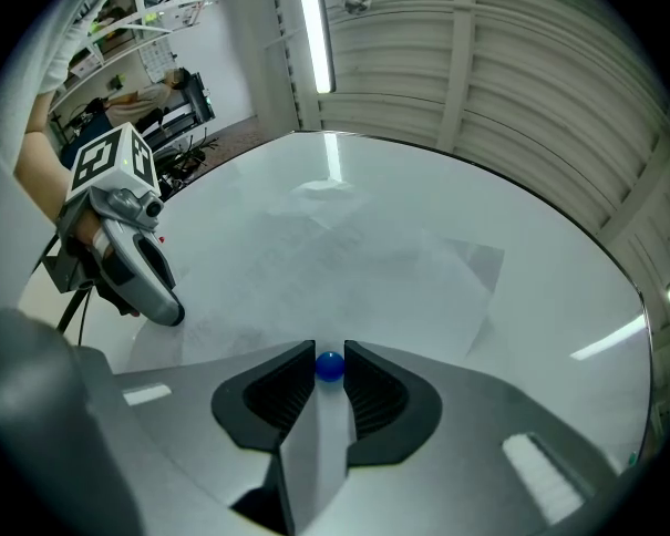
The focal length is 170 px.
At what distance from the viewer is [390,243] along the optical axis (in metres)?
0.151

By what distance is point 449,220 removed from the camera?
0.160 metres

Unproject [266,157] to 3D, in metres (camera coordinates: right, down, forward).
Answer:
(-0.178, -0.284, 0.365)

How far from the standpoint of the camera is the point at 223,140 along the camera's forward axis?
2.798 meters

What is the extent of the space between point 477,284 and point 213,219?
340 mm

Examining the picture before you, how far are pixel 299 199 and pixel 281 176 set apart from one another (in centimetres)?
10.3

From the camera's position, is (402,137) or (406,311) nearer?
(406,311)

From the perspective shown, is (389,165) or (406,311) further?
(389,165)

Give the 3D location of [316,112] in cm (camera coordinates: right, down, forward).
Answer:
(-21.8, -183.2, 152.0)

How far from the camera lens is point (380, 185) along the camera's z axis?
0.213 meters

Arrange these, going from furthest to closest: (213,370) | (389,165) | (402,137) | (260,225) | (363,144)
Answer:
(402,137)
(363,144)
(389,165)
(260,225)
(213,370)

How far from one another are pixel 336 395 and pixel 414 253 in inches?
4.99

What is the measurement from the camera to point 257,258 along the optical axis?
160mm

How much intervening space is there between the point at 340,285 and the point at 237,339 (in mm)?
92

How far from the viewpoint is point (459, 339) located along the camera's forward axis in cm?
9.6

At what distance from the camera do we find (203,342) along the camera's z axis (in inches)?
4.46

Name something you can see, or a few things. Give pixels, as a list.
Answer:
- blue magnet (329, 366)

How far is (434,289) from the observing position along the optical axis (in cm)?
11.9
